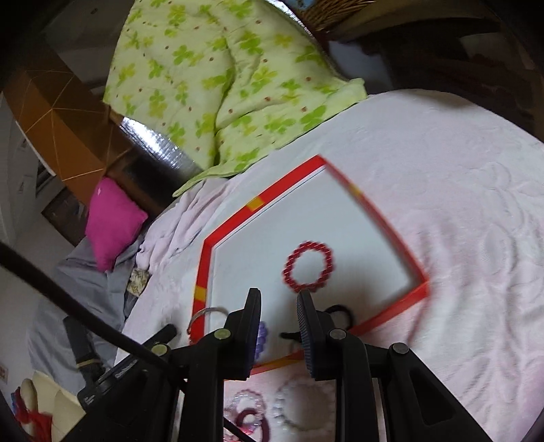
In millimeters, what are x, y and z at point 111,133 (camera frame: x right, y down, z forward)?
(-926, -600, 790)

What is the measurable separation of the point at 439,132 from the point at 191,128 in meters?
0.88

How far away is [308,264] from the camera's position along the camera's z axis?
0.755ft

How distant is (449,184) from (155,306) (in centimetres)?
62.8

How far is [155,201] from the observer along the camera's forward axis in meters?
0.94

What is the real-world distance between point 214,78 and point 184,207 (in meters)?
0.54

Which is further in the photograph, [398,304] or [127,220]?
[127,220]

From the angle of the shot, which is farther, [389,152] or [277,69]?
[277,69]

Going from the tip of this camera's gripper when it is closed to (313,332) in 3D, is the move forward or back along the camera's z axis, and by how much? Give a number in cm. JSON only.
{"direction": "back", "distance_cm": 4.7}

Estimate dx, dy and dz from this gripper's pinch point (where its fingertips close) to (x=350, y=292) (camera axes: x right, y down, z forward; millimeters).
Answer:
(68, 12, 53)

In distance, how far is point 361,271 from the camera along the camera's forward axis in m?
0.19

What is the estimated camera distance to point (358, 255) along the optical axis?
0.20 m

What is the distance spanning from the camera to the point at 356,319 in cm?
16.2

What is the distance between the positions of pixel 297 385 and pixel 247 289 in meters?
0.14

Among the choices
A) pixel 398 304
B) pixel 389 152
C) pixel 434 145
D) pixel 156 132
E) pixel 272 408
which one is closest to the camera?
pixel 398 304

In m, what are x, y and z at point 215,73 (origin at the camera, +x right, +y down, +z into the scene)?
(-0.240, -0.657, 0.606)

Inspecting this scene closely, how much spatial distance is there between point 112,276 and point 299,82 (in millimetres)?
1052

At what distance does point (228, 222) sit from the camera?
0.38 meters

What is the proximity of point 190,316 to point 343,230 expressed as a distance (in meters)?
0.29

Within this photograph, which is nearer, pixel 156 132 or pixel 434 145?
pixel 434 145

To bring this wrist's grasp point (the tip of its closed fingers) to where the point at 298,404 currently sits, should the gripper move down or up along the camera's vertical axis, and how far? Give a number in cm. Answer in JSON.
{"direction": "down", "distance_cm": 10.9}

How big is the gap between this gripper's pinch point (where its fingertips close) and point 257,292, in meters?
0.02

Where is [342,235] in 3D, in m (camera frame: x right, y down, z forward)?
(0.076, -0.005, 0.228)

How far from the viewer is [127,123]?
78.7 centimetres

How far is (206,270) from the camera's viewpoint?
0.35 meters

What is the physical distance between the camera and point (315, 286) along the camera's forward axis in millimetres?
207

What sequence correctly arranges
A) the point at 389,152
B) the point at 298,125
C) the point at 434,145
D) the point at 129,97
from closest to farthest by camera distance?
the point at 434,145 → the point at 389,152 → the point at 298,125 → the point at 129,97
